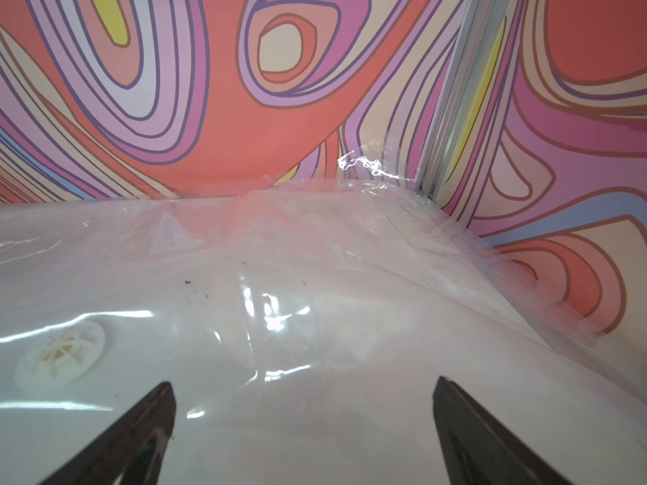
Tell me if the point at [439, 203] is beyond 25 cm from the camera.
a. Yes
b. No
a
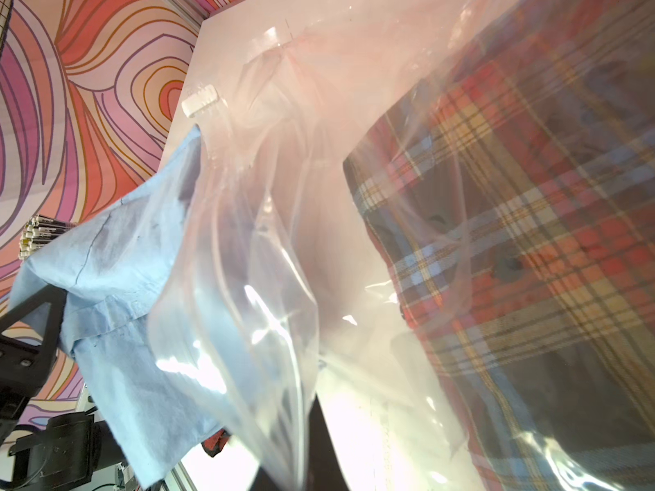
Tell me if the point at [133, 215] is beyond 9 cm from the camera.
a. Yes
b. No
a
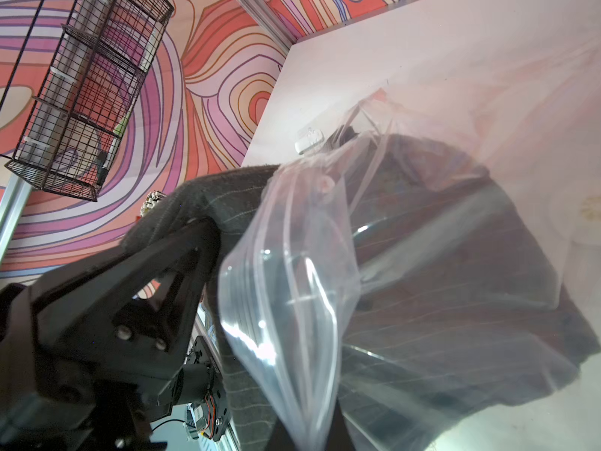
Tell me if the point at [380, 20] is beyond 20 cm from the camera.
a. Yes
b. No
a
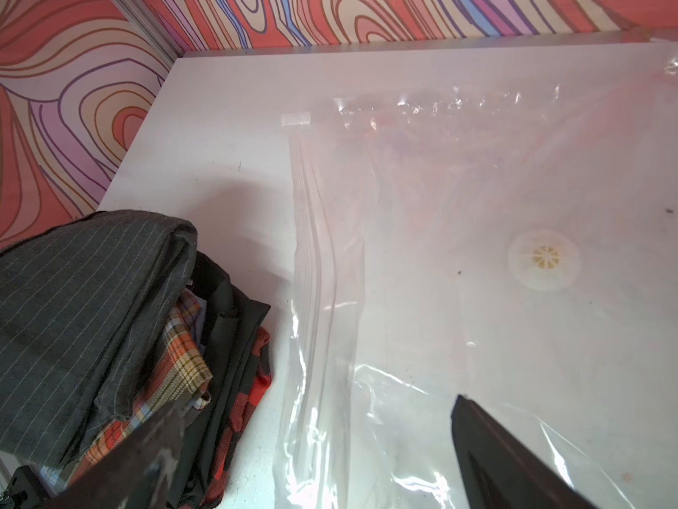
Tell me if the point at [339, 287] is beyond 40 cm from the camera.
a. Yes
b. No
b
